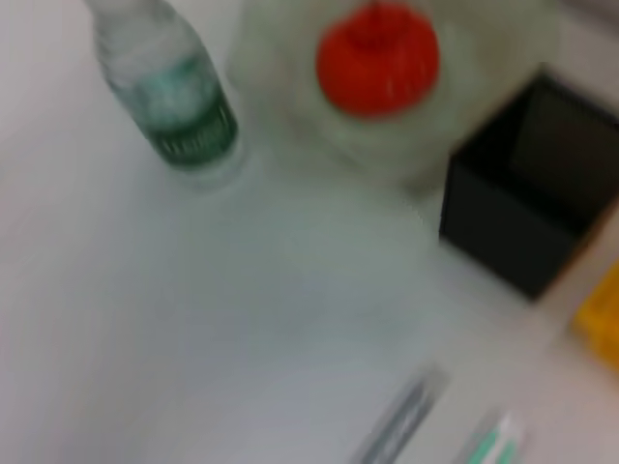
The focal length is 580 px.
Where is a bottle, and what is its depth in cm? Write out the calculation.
Position in the image: (156, 62)
Opposite edges: (125, 107), (209, 58)
Size in pixels = sqrt((209 - 125)^2 + (107 - 58)^2) = 97 px
True size ≈ 5.7 cm
Distance from the camera = focal length * true size / size in pixels = 580 * 5.7 / 97 = 34.1 cm
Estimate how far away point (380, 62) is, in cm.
39.2
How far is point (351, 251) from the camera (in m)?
0.392
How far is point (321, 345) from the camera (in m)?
0.365
